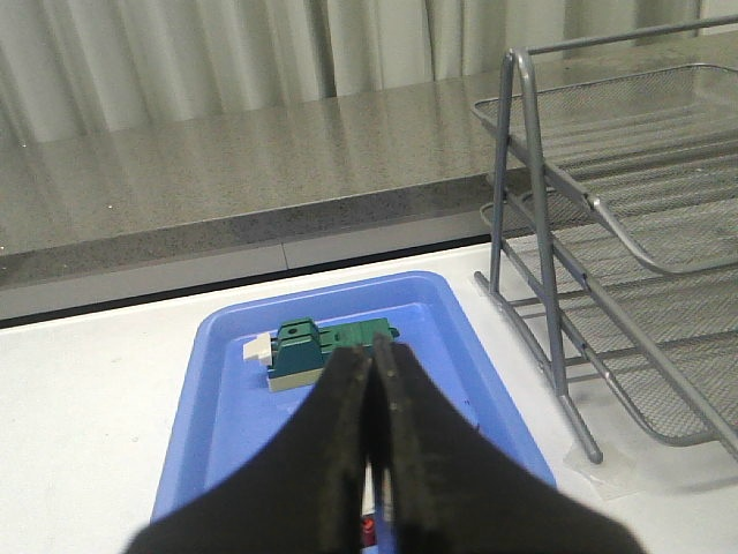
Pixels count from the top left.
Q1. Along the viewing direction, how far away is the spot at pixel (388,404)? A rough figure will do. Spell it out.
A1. eighty-nine millimetres

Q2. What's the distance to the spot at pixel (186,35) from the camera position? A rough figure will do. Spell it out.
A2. one thousand one hundred sixty millimetres

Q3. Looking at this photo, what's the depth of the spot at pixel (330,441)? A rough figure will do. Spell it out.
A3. seventy-six millimetres

